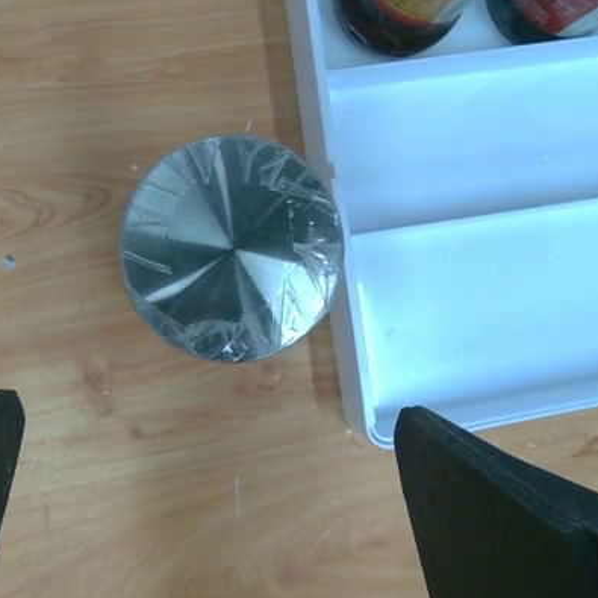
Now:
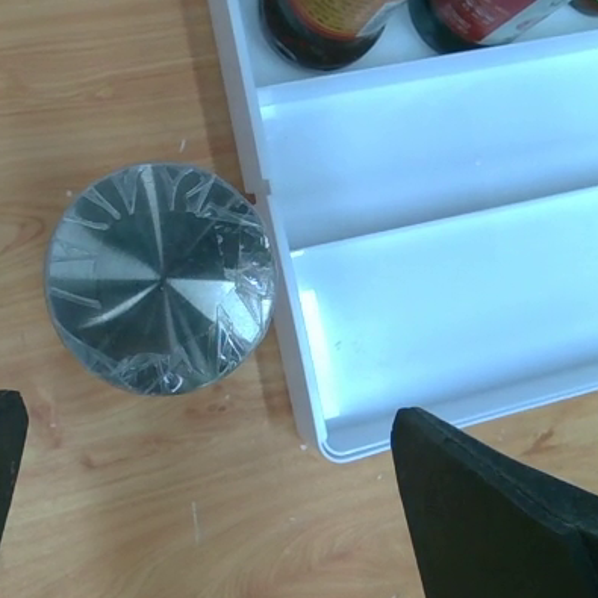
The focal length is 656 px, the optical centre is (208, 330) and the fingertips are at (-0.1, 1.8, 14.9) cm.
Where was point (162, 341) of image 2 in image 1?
[230, 309]
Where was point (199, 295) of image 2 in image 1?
[266, 268]
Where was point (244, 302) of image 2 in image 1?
[311, 276]
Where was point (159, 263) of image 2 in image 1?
[230, 234]
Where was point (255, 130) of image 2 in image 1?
[323, 113]
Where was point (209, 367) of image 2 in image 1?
[272, 339]
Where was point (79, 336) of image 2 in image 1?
[149, 300]
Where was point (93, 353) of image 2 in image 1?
[161, 317]
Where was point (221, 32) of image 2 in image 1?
[295, 13]
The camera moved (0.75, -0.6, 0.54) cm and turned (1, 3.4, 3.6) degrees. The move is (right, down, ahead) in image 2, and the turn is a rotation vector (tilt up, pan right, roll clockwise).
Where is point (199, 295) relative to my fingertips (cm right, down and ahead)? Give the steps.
In image 1: (266, 268)
Lens distortion: small
With the camera's turn undone = (266, 268) rotated by (-1, -3.4, -3.6) degrees = (223, 277)
Shift in x = 223 − 199 = 24 px
Pixels from centre = 223 − 208 = 15 px
Depth = (focal length × move right − pixels from centre × move ahead) / shift = (656 × 0.75 − 15 × 0.54) / 24 = (492 − 8.1) / 24 = 483.9 / 24 = 20.2 cm
Right of the camera = (x − centre x) × depth / focal length = (199 − 208) × 20.2 / 656 = -0.3 cm
Down from the camera = (y − centre y) × depth / focal length = (295 − 330) × 20.2 / 656 = -1.1 cm
Offset = (right, down, depth) − fingertips = (-0.3, -1.1, 20.2) − (-0.1, 1.8, 14.9) = (-0.2, -2.9, 5.3) cm
Between the fingers? no
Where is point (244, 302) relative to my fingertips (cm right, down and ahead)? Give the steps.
In image 1: (311, 276)
Lens distortion: small
With the camera's turn undone = (311, 276) rotated by (-1, -3.4, -3.6) degrees = (268, 283)
Shift in x = 268 − 244 = 24 px
Pixels from centre = 268 − 208 = 60 px
Depth = (focal length × move right − pixels from centre × move ahead) / shift = (656 × 0.75 − 60 × 0.54) / 24 = (492 − 32.4) / 24 = 459.6 / 24 = 19.2 cm
Right of the camera = (x − centre x) × depth / focal length = (244 − 208) × 19.2 / 656 = 1.1 cm
Down from the camera = (y − centre y) × depth / focal length = (302 − 330) × 19.2 / 656 = -0.8 cm
Offset = (right, down, depth) − fingertips = (1.1, -0.8, 19.2) − (-0.1, 1.8, 14.9) = (1.2, -2.6, 4.3) cm
Between the fingers? no
